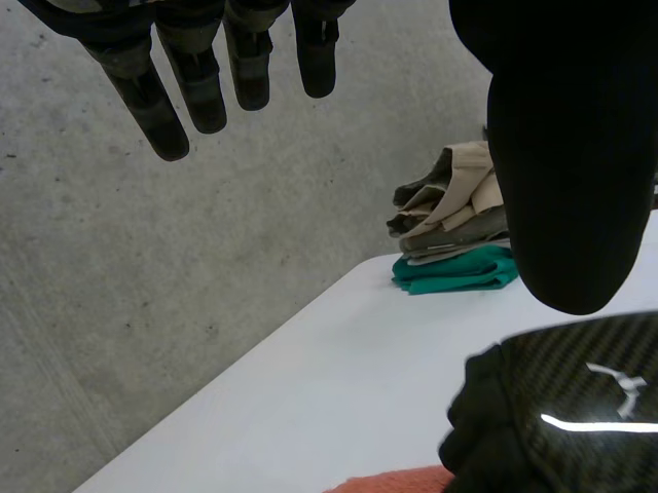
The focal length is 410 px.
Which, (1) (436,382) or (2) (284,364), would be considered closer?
(1) (436,382)

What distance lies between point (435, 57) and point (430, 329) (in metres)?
1.219

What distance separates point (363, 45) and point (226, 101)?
54.2 cm

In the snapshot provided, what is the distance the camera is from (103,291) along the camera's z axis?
0.580 m

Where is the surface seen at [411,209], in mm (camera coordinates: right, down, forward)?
(131, -66, 646)

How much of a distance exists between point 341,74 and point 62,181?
721mm

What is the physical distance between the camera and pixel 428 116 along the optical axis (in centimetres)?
133.1

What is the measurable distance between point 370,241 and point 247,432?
63.6 centimetres

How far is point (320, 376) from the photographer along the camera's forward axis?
0.538 meters

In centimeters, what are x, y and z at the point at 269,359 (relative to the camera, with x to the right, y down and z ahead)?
(-9.9, 18.0, 66.1)

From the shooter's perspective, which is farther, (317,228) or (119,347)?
(317,228)

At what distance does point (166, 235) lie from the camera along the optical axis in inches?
25.87

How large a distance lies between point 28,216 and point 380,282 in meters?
0.572

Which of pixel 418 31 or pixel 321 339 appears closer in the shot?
pixel 321 339

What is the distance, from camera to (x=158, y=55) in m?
0.685

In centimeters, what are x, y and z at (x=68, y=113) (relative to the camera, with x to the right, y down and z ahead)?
(-37.8, -19.8, 57.8)

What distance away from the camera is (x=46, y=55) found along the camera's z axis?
1.867 feet

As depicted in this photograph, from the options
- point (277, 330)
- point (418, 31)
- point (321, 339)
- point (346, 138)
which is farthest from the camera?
point (418, 31)

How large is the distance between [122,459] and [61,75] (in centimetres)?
55.2

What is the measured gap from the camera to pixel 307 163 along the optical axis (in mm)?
910

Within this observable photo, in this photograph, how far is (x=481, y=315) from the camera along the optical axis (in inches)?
20.28

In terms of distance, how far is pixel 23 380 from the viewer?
503 millimetres

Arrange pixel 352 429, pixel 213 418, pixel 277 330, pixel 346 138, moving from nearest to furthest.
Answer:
pixel 352 429
pixel 213 418
pixel 277 330
pixel 346 138
